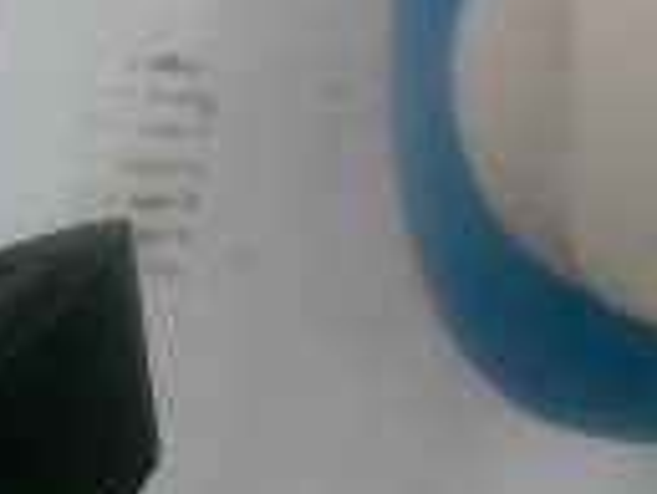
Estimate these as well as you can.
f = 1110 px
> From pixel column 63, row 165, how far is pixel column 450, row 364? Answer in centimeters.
Around 14.3 cm.
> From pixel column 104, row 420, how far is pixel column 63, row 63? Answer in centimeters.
Around 30.3 cm.
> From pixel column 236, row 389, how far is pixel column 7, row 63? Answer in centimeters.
Around 13.2 cm.
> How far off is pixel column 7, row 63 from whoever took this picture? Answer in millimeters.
Roughly 387 mm.
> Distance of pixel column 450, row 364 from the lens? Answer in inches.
Pixel column 450, row 364 sits about 14.2 in away.
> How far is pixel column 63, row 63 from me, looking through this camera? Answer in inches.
That's 15.1 in.
